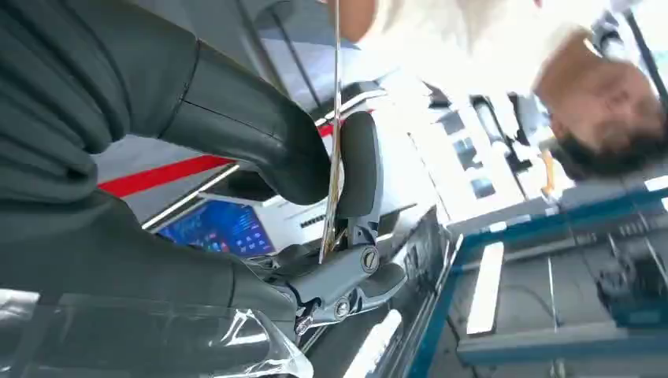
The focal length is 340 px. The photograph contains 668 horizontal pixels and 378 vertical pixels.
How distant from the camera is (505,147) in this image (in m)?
1.83

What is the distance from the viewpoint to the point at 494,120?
71.88 inches

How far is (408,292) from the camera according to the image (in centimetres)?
293.2
